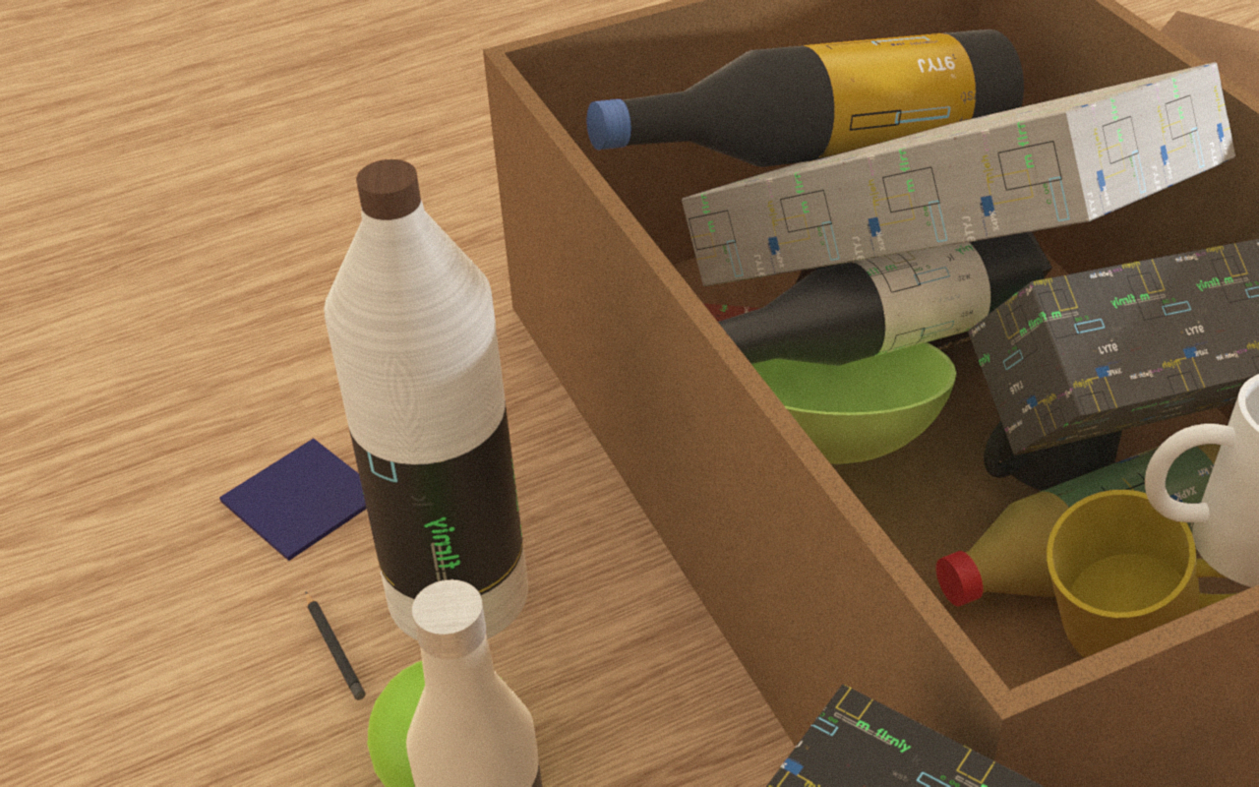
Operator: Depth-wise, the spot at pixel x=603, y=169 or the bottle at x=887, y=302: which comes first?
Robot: The bottle at x=887, y=302 is in front.
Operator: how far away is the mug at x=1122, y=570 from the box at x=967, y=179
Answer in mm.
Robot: It's about 248 millimetres.
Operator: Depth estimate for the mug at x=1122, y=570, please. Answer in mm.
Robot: 918 millimetres or so.
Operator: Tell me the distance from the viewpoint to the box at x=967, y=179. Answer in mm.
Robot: About 860 millimetres.
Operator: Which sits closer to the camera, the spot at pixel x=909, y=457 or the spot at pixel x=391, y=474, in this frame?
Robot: I'd say the spot at pixel x=391, y=474.
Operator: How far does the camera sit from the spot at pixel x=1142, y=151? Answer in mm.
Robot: That's 864 millimetres.
